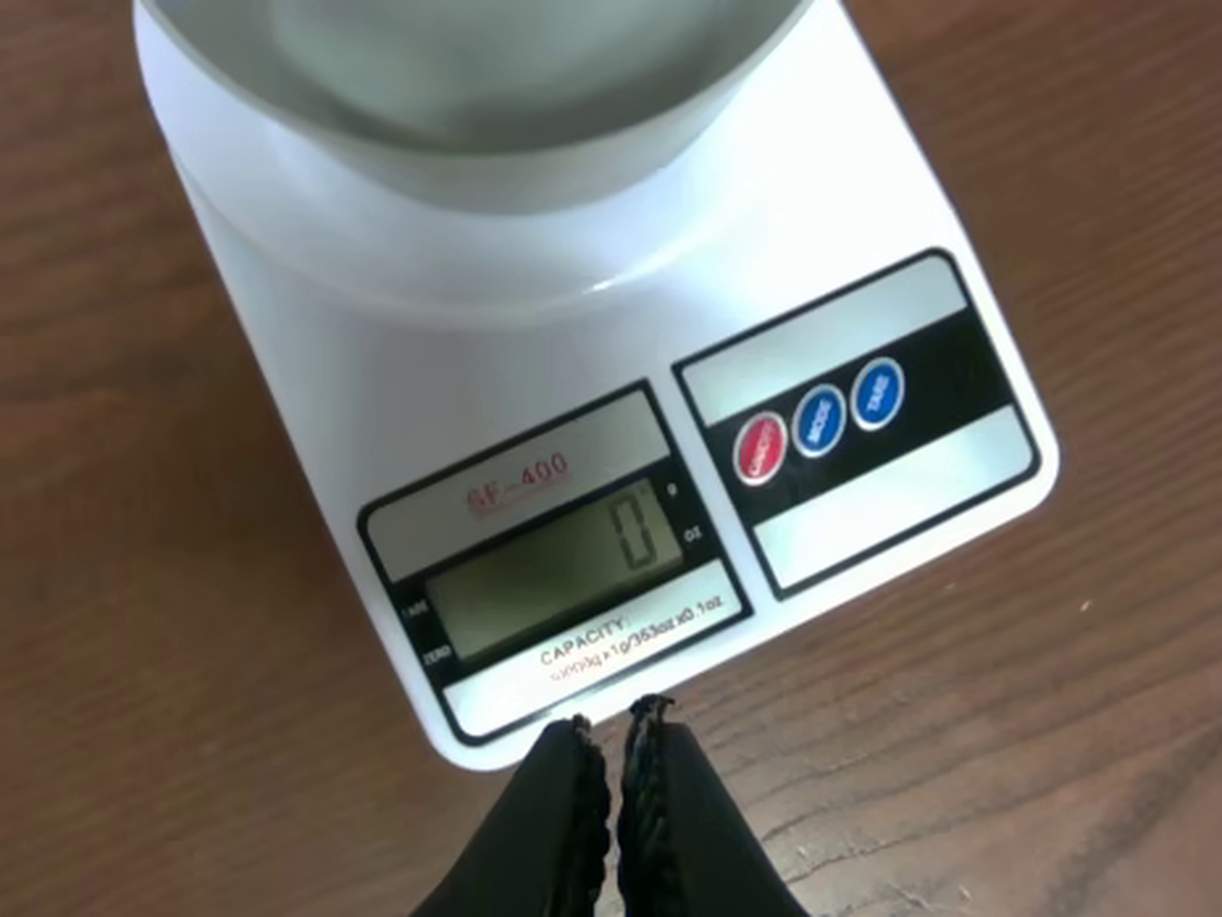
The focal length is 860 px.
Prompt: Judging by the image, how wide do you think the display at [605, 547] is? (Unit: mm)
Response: 18

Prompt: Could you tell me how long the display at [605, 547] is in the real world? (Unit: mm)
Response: 51

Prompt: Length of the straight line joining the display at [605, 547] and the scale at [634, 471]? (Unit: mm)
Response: 17

